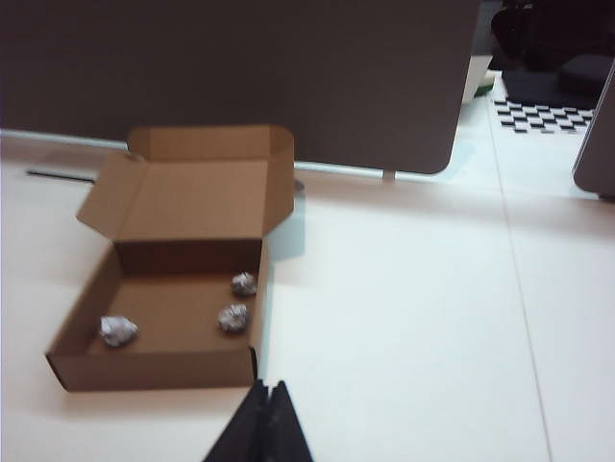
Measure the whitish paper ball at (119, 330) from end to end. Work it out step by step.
Real size ≈ 3.4 cm
Edge pixels: (119, 316), (119, 346)
Size in pixels = 346 − 316 = 30 px
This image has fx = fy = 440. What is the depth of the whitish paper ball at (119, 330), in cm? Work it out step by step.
Distance from the camera = focal length × real size / size in pixels = 440 × 3.4 / 30 = 49.9 cm
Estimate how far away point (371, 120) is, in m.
0.749
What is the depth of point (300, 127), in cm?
79.0
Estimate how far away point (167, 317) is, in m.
0.545
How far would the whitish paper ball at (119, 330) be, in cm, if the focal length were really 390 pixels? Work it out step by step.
Distance from the camera = focal length × real size / size in pixels = 390 × 3.4 / 30 = 44.2 cm
